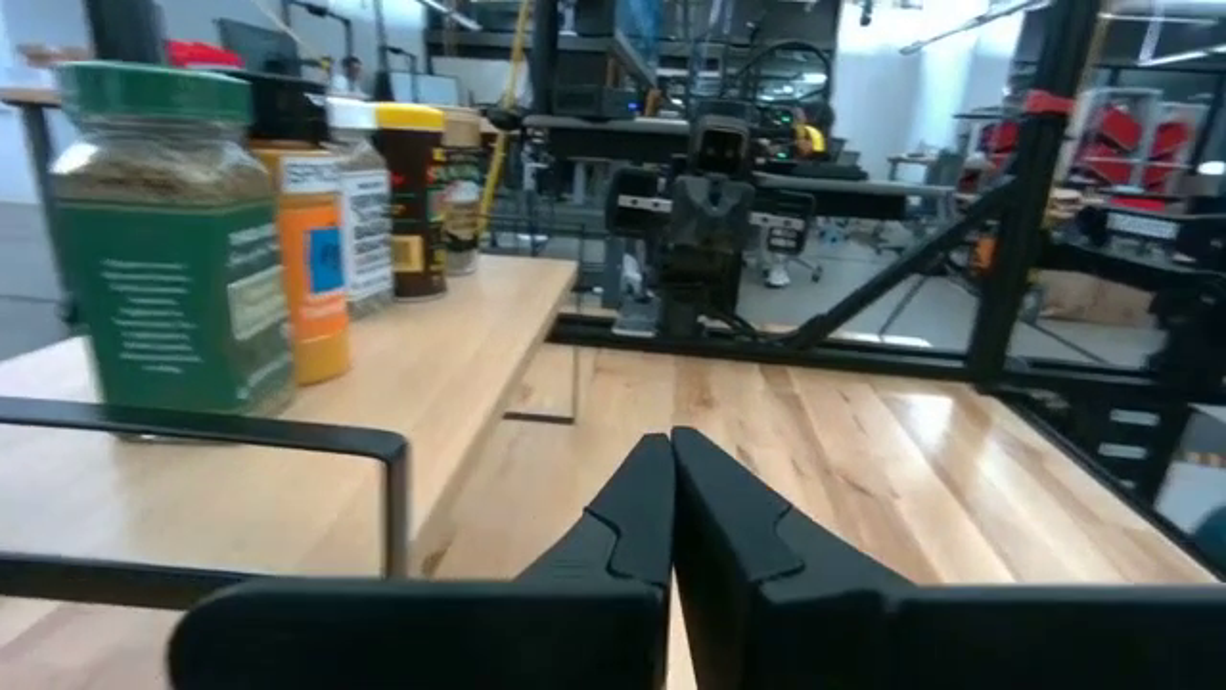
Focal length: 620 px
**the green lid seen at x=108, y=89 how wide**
approximately 0.5 inches

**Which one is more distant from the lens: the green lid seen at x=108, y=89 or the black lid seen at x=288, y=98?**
the black lid

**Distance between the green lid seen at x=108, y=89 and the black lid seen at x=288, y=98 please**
approximately 2.2 inches

